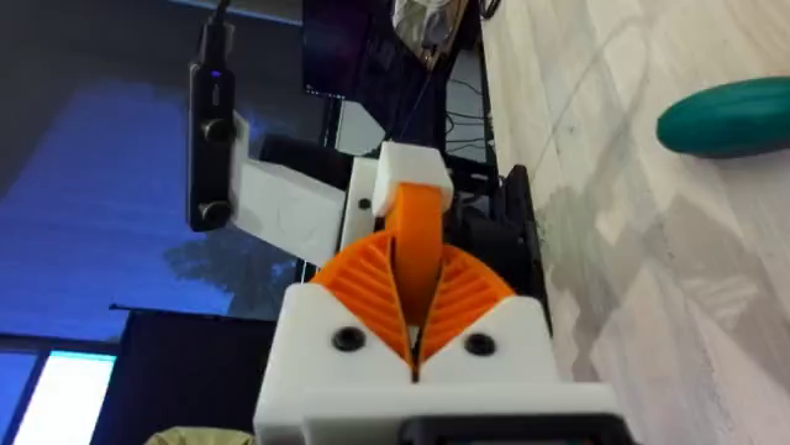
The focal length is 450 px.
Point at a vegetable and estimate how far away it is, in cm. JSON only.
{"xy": [728, 116], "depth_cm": 21.0}
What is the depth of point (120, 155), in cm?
246.0
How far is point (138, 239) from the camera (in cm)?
227.9
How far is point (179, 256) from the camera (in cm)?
228.1
